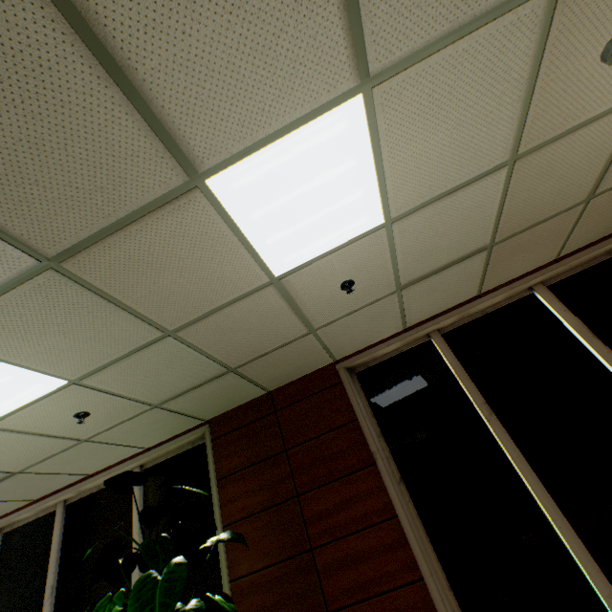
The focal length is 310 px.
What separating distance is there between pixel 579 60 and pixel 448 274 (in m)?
1.84

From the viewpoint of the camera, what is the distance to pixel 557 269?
3.72 m

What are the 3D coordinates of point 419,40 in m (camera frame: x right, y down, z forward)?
(0.55, -1.28, 1.48)

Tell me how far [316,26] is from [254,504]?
14.0 ft

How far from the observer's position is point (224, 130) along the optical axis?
4.97ft

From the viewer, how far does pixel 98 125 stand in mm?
1346

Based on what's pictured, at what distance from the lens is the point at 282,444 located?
3822 mm

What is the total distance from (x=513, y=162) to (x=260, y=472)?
4.04 meters

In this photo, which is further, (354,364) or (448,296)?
(354,364)

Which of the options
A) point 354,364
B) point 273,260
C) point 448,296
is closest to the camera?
point 273,260

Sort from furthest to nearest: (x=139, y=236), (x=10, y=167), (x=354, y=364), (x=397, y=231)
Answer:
1. (x=354, y=364)
2. (x=397, y=231)
3. (x=139, y=236)
4. (x=10, y=167)

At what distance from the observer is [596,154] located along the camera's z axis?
251 centimetres

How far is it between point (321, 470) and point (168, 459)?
237 cm

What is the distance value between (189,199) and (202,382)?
2.27m

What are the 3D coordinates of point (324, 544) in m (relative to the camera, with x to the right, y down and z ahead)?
(0.19, 2.48, 3.18)

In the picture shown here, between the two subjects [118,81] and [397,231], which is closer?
[118,81]

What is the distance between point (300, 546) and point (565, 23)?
4.60 meters

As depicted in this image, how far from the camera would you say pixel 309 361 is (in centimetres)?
386

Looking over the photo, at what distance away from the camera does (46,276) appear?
183cm

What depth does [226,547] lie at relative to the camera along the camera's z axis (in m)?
3.48

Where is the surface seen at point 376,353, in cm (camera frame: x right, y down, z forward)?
(92, 62, 400)

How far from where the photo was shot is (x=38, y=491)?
439 cm

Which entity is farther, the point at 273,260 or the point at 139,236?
the point at 273,260
